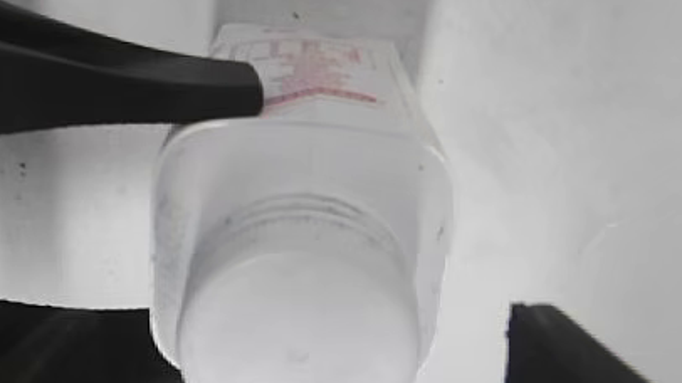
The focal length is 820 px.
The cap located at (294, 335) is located 8 mm from the end effector's fingertips.
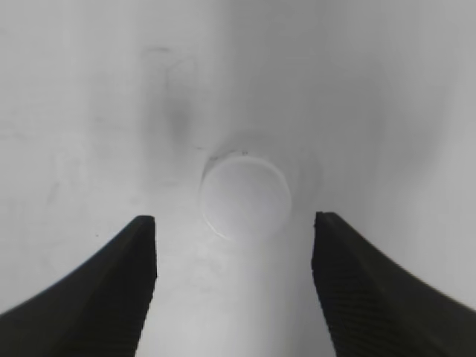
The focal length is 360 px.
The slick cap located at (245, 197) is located 40 mm from the end effector's fingertips.
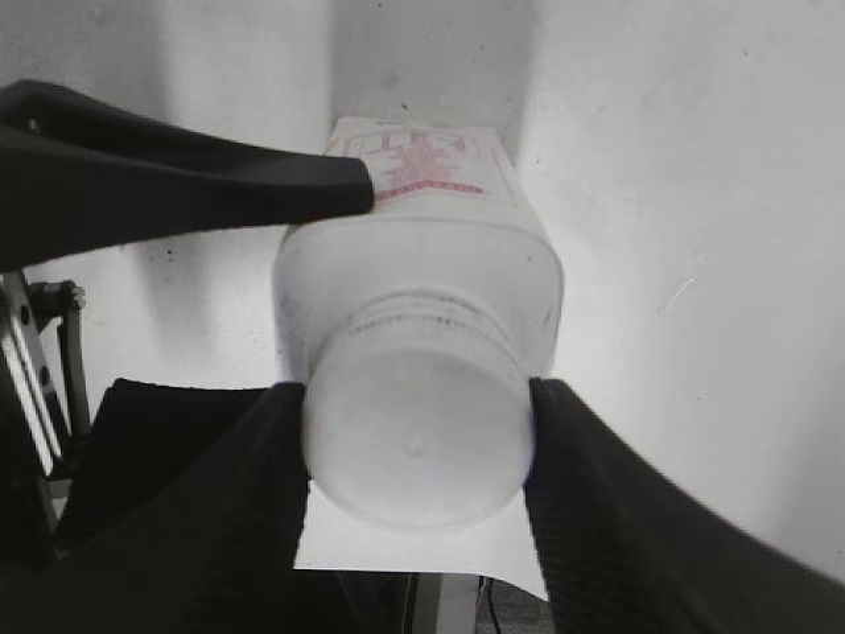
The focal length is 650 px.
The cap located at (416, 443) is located 19 mm from the end effector's fingertips.
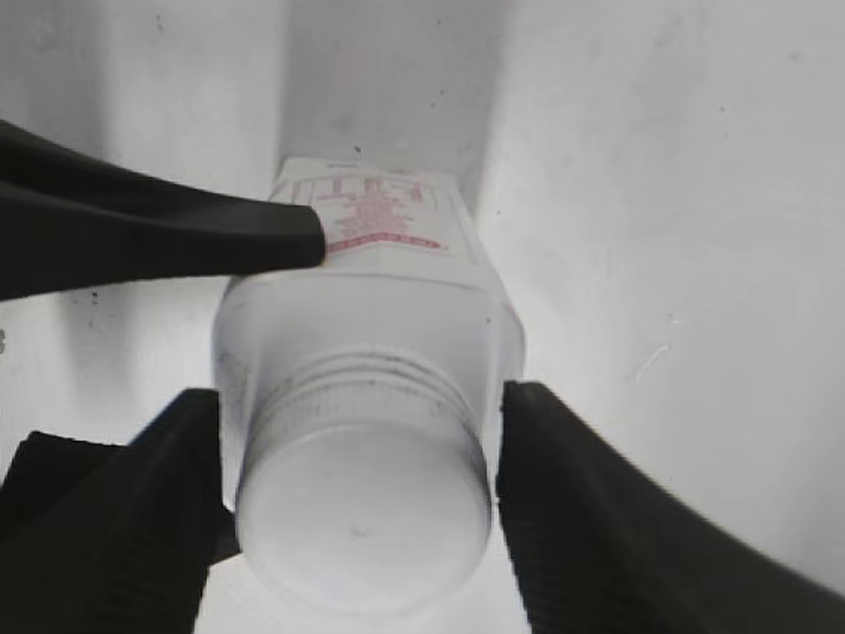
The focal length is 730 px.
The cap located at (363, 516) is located 16 mm from the end effector's fingertips.
